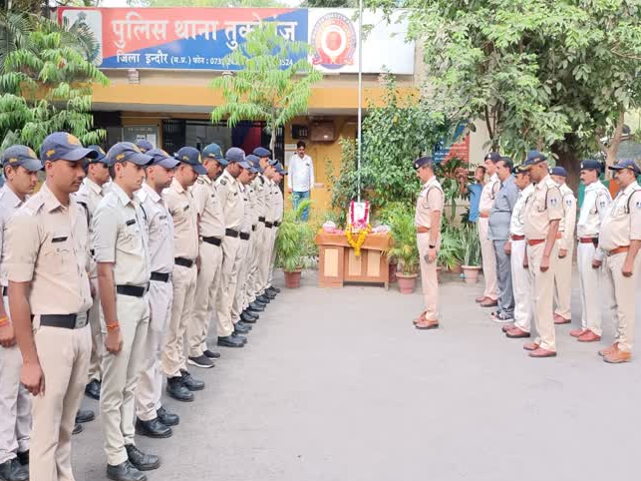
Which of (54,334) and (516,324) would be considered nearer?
(54,334)

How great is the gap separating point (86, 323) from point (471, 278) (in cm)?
850

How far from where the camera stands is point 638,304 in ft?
31.4

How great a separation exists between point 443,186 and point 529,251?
16.5ft

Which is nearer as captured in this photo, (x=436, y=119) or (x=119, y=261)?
(x=119, y=261)

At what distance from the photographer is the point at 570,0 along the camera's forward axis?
32.6ft

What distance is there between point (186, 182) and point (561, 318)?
523cm

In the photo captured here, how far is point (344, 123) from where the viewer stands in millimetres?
15141

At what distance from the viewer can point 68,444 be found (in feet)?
11.4

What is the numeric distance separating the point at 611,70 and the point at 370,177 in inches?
172

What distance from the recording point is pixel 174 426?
4858 mm

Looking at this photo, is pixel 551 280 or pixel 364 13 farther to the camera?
pixel 364 13

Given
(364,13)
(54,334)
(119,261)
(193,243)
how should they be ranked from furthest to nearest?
(364,13) → (193,243) → (119,261) → (54,334)

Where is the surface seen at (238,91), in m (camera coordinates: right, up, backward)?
(-1.59, 2.89, -12.68)

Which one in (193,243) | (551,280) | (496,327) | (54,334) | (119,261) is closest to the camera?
(54,334)

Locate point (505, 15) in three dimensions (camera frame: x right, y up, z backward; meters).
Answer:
(2.79, 3.38, -9.87)

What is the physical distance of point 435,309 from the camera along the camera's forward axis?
25.8 feet

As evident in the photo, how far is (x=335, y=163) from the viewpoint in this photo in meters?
15.1

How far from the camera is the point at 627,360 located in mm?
6668

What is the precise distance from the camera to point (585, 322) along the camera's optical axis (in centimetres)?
753

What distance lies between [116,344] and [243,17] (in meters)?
11.3

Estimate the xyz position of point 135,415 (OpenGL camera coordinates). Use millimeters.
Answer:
(-1239, -1169, -4368)

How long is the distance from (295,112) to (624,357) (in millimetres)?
7829
